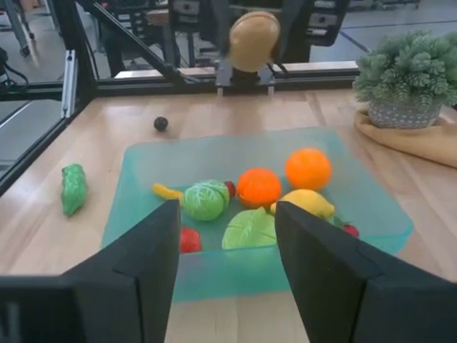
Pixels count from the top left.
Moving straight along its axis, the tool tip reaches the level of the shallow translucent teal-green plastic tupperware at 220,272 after 114 mm.
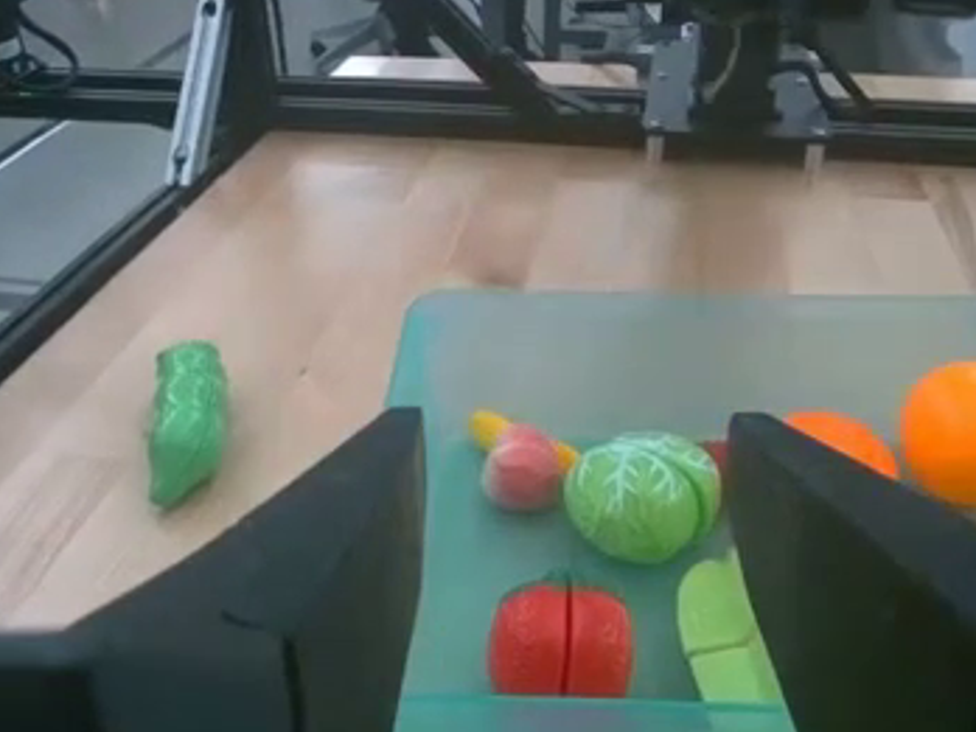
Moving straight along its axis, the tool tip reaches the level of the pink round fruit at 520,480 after 201 mm.
